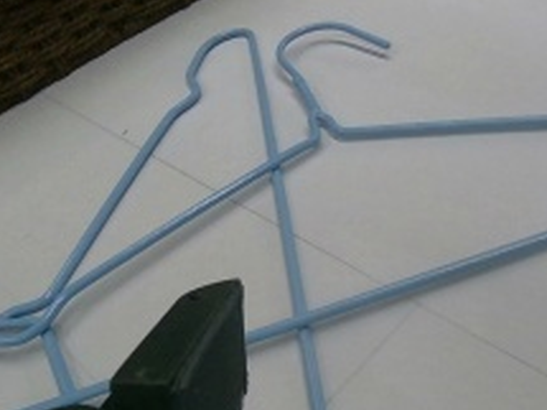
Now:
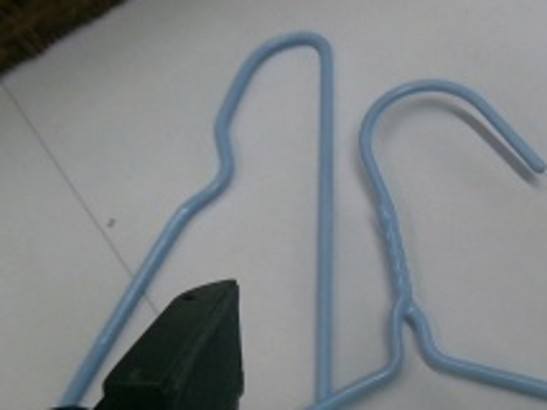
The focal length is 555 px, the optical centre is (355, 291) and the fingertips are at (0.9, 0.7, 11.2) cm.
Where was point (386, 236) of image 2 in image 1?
[300, 89]
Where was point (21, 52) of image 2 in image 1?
[55, 70]
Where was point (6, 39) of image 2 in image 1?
[45, 60]
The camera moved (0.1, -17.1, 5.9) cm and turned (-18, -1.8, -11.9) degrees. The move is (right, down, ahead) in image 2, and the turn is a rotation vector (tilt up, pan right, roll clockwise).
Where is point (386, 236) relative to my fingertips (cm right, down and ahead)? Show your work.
In image 1: (300, 89)
Lens distortion: small
Without the rotation = (300, 89) rotated by (18, 1.8, 11.9) degrees = (380, -148)
Parallax in y = -148 - 236 = -384 px
Pixels from centre = -148 - 291 = -439 px
Depth = (focal length * move down - pixels from centre * move ahead) / parallax = (555 * (-17.1) - (-439) * 5.9) / (-384) = (-9490.5 - (-2590.1)) / (-384) = -6900.4 / (-384) = 18.0 cm
Right of the camera = (x - centre x) * depth / focal length = (386 - 355) * 18.0 / 555 = 1.0 cm
Down from the camera = (y - centre y) * depth / focal length = (236 - 291) * 18.0 / 555 = -1.8 cm
From the fingertips = (right, down, depth) - fingertips = (1.0, -1.8, 18.0) - (0.9, 0.7, 11.2) = (0.1, -2.5, 6.8) cm
Between the fingers? no
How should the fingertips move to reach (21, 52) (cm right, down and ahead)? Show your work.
In image 1: (55, 70)
Lens distortion: small
Without the rotation = (55, 70) rotated by (18, 1.8, 11.9) degrees = (95, -237)
Parallax in y = -237 - 52 = -289 px
Pixels from centre = -237 - 291 = -528 px
Depth = (focal length * move down - pixels from centre * move ahead) / parallax = (555 * (-17.1) - (-528) * 5.9) / (-289) = (-9490.5 - (-3115.2)) / (-289) = -6375.3 / (-289) = 22.1 cm
Right of the camera ~ -13.5 cm
Down from the camera ~ -9.6 cm
From the fingertips = (right, down, depth) - fingertips = (-13.5, -9.6, 22.1) - (0.9, 0.7, 11.2) = (-14.4, -10.3, 10.9) cm
Between the fingers? no
